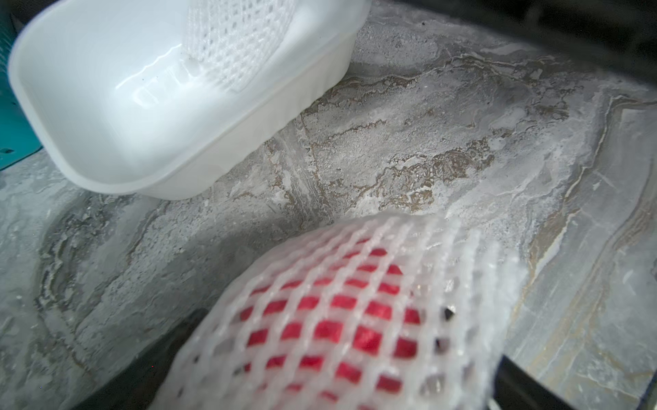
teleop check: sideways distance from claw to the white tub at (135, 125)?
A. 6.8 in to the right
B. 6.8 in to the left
B
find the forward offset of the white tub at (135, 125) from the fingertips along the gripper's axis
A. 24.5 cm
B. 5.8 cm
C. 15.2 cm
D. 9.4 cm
C
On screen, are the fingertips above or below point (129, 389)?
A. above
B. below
A
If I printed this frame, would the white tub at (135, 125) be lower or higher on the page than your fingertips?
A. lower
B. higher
B
